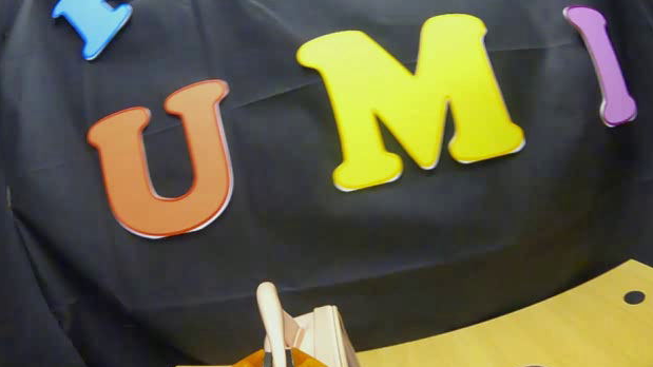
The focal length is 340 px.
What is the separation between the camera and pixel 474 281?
520 millimetres

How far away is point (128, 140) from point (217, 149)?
0.191 meters

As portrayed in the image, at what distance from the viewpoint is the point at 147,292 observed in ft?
1.781

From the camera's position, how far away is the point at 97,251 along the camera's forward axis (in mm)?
530

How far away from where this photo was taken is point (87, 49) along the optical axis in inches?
21.83

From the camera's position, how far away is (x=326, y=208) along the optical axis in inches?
20.72

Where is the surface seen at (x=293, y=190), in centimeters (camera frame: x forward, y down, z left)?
(53.1, 1.2, 5.2)

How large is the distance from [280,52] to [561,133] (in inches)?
20.69

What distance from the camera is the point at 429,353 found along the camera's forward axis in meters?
0.487

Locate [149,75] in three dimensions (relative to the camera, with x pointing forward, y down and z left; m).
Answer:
(0.552, -0.247, 0.334)

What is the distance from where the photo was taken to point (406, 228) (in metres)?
0.515

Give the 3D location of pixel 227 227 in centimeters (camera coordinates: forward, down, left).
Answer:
(54.1, 8.3, 16.7)

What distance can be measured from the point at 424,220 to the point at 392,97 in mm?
225

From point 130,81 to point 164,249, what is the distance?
383 mm

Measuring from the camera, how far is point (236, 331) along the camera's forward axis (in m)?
0.550

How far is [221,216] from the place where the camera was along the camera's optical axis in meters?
0.541

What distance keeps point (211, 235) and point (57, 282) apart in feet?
1.269

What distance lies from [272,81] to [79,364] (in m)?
0.787
